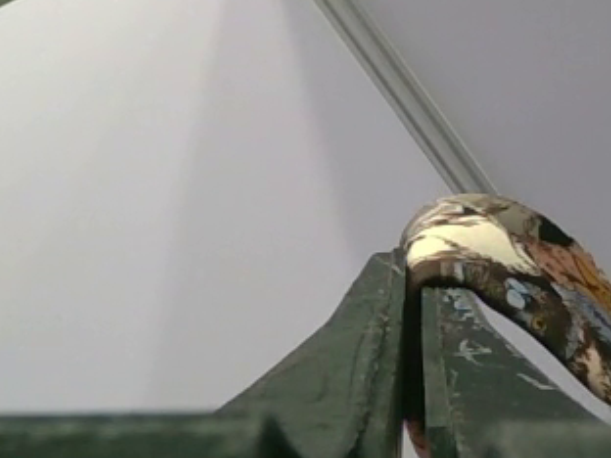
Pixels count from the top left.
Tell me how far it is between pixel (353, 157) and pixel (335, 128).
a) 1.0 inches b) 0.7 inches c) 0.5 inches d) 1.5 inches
d)
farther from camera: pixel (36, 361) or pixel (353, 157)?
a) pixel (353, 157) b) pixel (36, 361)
a)
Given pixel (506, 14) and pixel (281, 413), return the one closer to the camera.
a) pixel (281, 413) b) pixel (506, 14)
a)
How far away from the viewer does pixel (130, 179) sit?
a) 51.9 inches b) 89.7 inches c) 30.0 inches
c)
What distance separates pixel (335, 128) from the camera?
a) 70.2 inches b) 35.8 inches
b)
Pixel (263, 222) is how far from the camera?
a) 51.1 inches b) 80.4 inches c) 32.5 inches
c)
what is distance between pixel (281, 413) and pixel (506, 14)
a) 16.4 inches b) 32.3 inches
b)
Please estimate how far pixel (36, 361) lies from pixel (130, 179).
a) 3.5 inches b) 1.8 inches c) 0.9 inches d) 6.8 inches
d)
